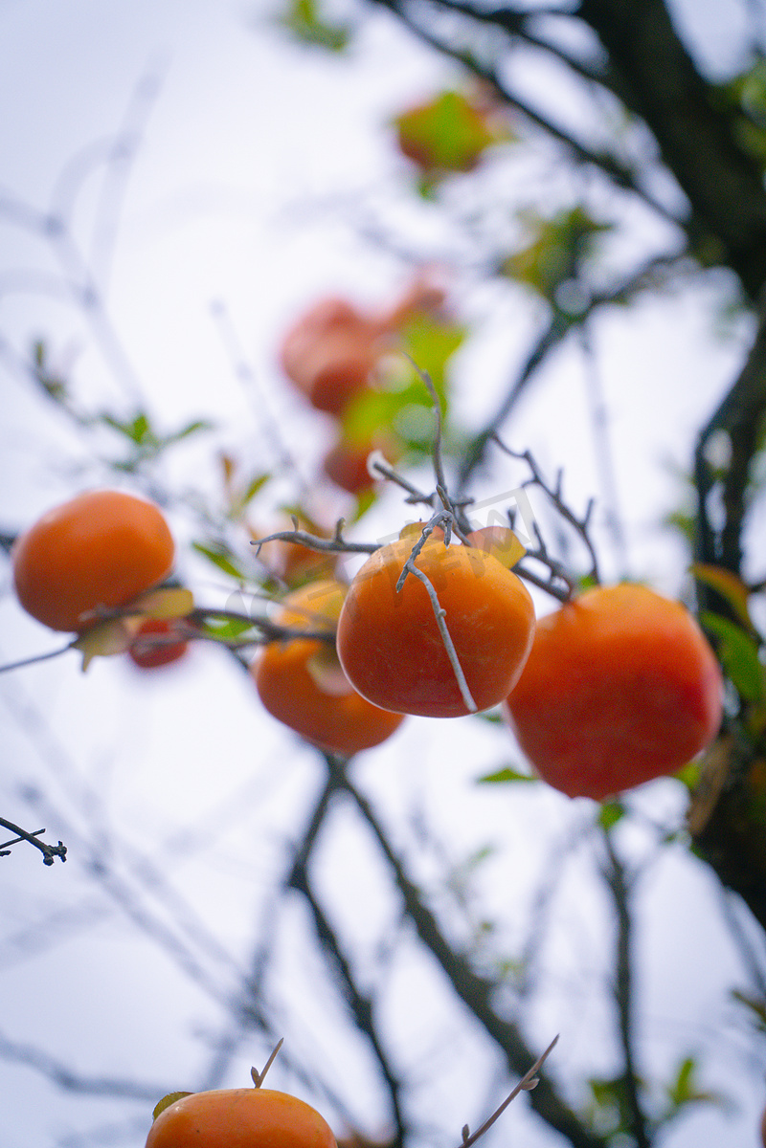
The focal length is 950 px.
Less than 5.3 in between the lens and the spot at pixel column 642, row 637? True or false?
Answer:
false
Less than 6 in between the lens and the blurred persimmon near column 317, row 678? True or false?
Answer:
false
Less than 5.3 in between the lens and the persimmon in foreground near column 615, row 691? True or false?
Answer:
false
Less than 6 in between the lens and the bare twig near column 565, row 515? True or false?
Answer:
false
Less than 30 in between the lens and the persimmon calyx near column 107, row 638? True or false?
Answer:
true
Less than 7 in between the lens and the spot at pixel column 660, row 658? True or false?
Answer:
false
